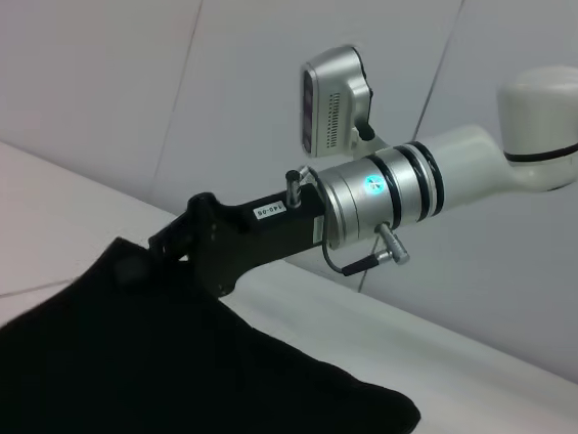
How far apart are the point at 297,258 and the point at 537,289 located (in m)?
0.340

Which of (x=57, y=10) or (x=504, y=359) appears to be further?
(x=57, y=10)

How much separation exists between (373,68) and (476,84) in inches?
5.58

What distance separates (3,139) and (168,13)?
0.361 meters

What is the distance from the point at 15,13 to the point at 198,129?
1.192ft

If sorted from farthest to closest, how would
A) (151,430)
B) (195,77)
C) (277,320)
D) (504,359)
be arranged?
(195,77), (504,359), (277,320), (151,430)

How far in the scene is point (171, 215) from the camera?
97.8 centimetres

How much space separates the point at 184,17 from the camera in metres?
0.961

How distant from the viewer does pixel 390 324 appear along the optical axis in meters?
0.799

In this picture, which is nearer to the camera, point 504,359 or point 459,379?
point 459,379

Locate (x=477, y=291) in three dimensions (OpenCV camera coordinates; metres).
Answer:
(0.264, 0.104, 0.874)

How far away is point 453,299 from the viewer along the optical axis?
88.4 cm

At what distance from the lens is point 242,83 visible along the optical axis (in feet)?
3.107

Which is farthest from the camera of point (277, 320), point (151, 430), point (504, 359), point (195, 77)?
point (195, 77)

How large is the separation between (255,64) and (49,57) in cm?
34.9

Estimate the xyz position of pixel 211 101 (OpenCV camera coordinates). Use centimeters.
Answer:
(-11.9, -17.7, 96.4)

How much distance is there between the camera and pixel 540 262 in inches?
33.36

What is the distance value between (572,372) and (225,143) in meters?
0.594

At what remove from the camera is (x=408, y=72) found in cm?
87.4

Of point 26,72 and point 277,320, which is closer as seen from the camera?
point 277,320

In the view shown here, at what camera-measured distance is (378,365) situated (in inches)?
25.41

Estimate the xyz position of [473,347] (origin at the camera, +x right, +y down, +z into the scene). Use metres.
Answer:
(0.244, 0.173, 0.826)

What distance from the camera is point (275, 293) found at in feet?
2.519
